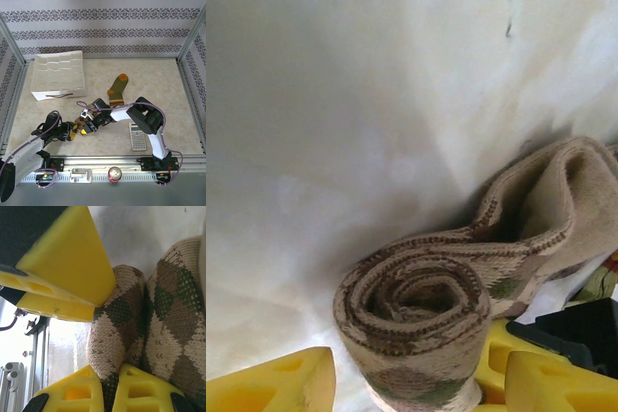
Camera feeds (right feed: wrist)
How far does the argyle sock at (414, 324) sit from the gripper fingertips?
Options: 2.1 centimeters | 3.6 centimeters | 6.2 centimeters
2.1 centimeters
